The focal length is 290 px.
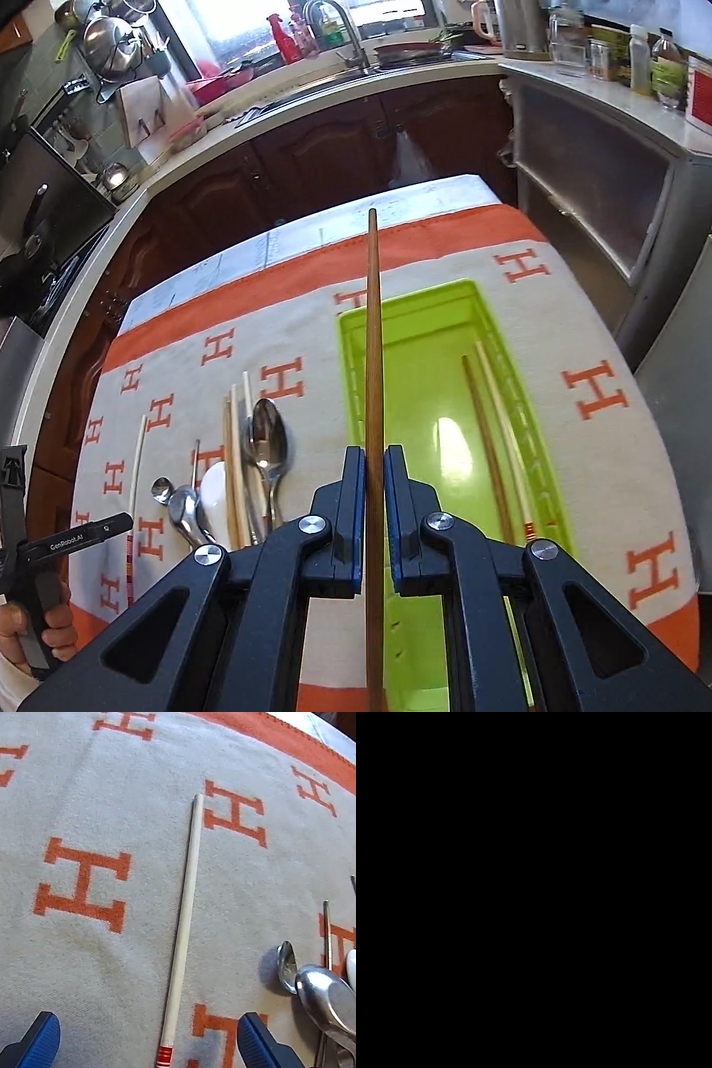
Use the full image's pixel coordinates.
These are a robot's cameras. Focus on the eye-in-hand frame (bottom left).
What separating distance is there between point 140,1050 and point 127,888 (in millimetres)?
81

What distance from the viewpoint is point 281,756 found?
241 millimetres

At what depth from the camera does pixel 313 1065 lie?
13.9 centimetres

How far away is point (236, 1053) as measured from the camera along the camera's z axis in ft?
0.425

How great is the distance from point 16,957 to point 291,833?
0.643 feet

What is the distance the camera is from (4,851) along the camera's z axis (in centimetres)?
13.4

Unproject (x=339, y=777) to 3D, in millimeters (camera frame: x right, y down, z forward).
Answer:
(183, -135, 270)

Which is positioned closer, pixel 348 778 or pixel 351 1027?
pixel 351 1027

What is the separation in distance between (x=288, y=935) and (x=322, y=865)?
0.072 m

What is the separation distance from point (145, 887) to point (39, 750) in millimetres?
129

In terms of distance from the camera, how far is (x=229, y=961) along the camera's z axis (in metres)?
0.147

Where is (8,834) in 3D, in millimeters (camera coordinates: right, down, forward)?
(-93, -35, 138)

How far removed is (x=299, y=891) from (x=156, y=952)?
107 mm

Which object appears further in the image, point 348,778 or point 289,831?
point 348,778

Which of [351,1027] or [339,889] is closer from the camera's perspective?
[351,1027]

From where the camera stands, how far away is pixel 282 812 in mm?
206

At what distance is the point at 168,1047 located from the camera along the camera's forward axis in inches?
4.72

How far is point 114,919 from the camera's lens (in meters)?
0.137

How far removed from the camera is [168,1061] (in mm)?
117

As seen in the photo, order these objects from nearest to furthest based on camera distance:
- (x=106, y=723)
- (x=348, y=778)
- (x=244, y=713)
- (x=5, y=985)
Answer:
(x=5, y=985)
(x=106, y=723)
(x=244, y=713)
(x=348, y=778)

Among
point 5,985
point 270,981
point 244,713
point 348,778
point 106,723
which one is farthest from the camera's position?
point 348,778

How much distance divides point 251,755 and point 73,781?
15.1cm

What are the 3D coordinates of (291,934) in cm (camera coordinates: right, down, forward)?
(7.1, 2.5, 16.6)
